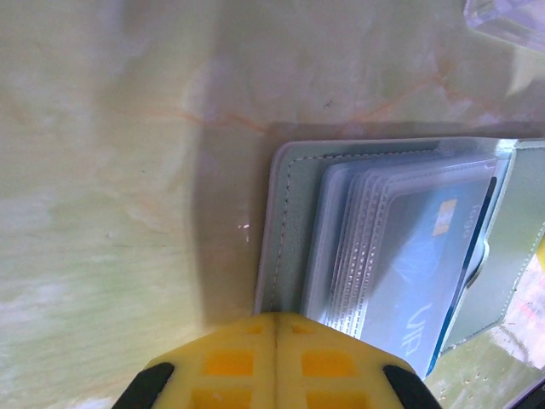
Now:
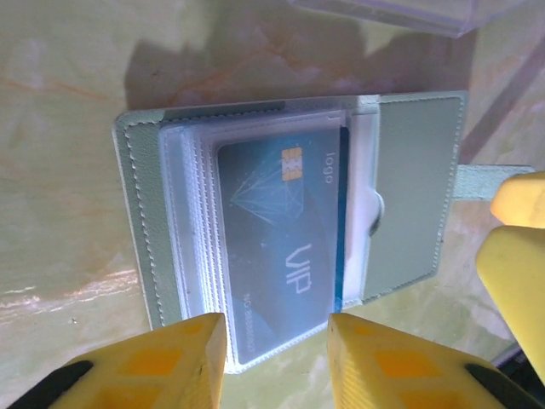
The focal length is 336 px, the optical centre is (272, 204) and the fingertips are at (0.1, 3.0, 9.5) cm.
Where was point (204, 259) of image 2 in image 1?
[337, 323]
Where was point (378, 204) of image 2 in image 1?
[482, 253]
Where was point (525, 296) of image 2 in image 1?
out of view
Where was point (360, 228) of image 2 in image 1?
[465, 281]
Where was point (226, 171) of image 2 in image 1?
[392, 226]
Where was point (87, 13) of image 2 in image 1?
[278, 27]
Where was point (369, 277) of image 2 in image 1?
[454, 328]
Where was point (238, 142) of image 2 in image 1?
[410, 193]
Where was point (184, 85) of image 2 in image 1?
[352, 117]
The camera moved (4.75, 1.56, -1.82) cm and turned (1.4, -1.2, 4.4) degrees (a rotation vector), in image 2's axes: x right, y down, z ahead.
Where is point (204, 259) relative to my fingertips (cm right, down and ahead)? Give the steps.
In image 1: (337, 323)
Lens distortion: small
With the camera's turn undone = (337, 323) rotated by (-1.4, 1.2, -4.4) degrees = (354, 327)
Disparity in x = 354 - 204 = 150 px
Pixels from centre = 354 - 272 = 82 px
Depth = (focal length * move right - pixels from centre * move ahead) / disparity = (336 * 4.75 - 82 * (-1.82)) / 150 = (1596 - (-149.24)) / 150 = 1745.24 / 150 = 11.6 cm
Right of the camera = (x - centre x) * depth / focal length = (204 - 272) * 11.6 / 336 = -2.3 cm
Down from the camera = (y - centre y) * depth / focal length = (259 - 204) * 11.6 / 336 = 1.9 cm
Offset = (right, down, depth) - fingertips = (-2.3, 1.9, 11.6) - (0.1, 3.0, 9.5) = (-2.4, -1.1, 2.1) cm
Would closing now pinch that exact spot? no
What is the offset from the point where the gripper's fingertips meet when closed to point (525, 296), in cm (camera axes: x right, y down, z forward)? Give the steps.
In image 1: out of view, so can't triangulate
Estimated depth ~ 8.2 cm
Right of the camera = (x - centre x) * depth / focal length = (525 - 272) * 8.2 / 336 = 6.2 cm
Down from the camera = (y - centre y) * depth / focal length = (296 - 204) * 8.2 / 336 = 2.2 cm
Offset = (right, down, depth) - fingertips = (6.2, 2.2, 8.2) - (0.1, 3.0, 9.5) = (6.1, -0.8, -1.3) cm
Would closing now pinch that exact spot? no
